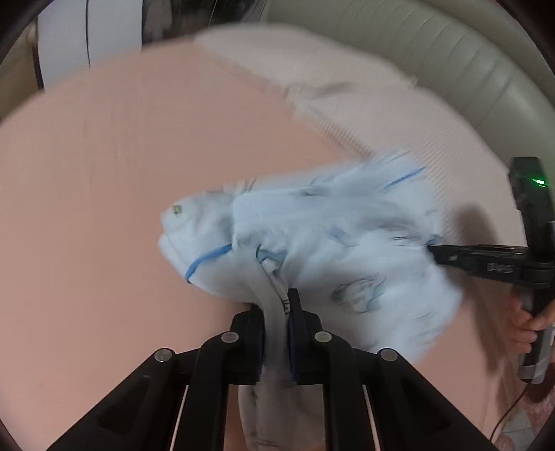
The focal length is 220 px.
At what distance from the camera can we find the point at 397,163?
0.766 ft

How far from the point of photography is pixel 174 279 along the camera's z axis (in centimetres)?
15.4

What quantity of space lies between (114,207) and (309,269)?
197 mm

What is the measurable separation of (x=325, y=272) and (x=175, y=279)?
0.118 meters

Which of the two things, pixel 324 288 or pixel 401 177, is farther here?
pixel 401 177

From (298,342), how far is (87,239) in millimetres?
207

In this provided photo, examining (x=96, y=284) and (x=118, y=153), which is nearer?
(x=96, y=284)

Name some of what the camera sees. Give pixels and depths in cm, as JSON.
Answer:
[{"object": "bed", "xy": [101, 209], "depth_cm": 16.9}]

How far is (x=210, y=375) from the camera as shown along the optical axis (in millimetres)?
55

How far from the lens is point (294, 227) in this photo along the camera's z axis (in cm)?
16.5

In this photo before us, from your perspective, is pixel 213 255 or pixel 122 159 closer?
pixel 213 255

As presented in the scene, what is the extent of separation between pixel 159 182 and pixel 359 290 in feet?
0.712

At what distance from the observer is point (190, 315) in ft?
0.468

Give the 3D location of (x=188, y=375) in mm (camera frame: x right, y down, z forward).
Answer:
(-33, 56, 62)

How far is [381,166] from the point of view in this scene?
0.718 feet

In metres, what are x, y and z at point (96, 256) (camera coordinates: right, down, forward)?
(-0.164, 0.025, 0.144)

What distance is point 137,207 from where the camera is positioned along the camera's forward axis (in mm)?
179

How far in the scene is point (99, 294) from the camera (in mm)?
129
